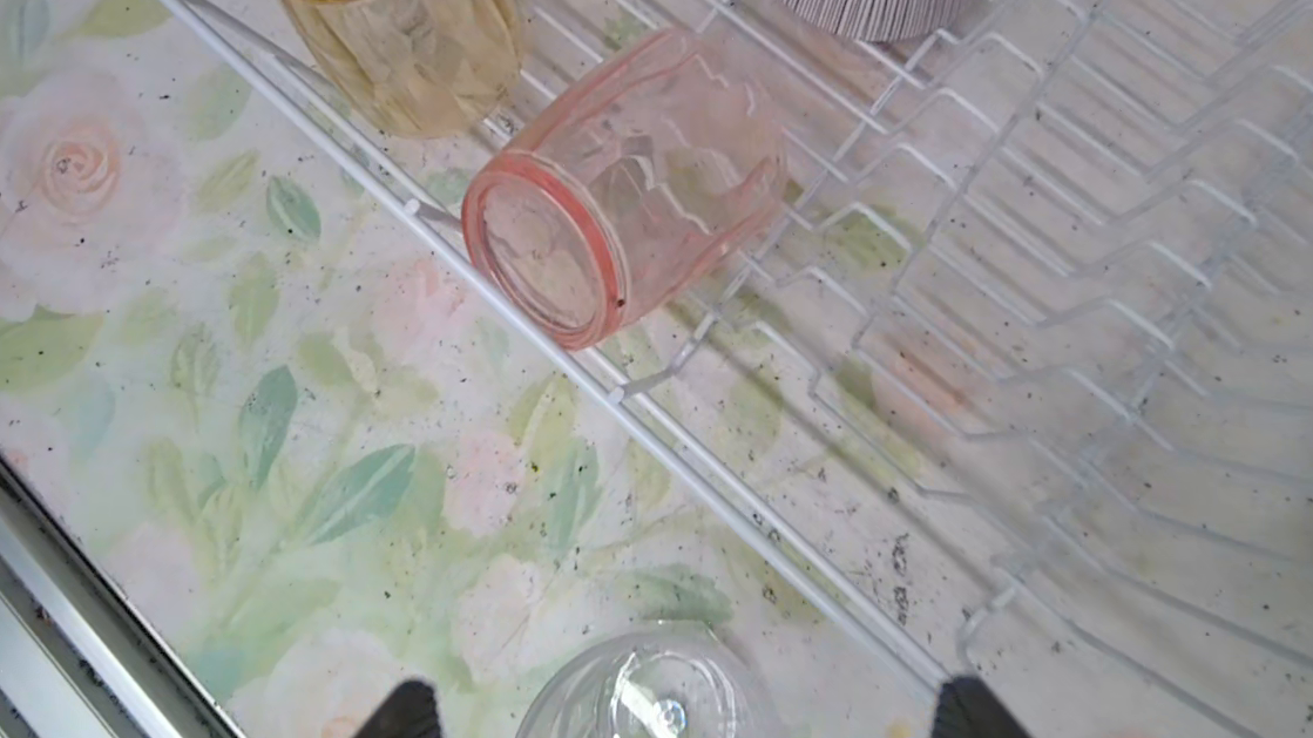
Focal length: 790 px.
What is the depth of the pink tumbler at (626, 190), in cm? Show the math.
True span ≈ 6.8 cm
Endpoints: (560, 98), (692, 280)
Span in pixels = √((692 − 560)² + (280 − 98)²) = 225 px
Depth = focal length × true span / span in pixels = 790 × 6.8 / 225 = 23.9 cm
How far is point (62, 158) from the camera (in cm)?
36.6
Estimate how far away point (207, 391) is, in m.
0.340
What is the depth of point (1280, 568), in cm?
31.1
